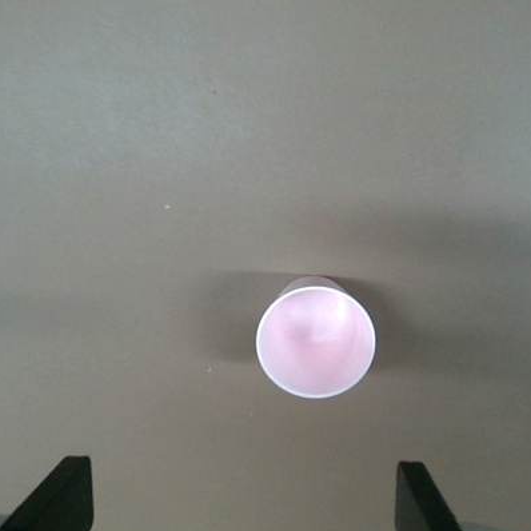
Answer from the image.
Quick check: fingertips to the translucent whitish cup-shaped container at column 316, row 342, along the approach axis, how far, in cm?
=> 25.9
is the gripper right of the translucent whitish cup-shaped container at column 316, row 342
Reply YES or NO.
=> NO
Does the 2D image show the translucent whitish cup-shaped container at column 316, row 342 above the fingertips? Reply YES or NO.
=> YES
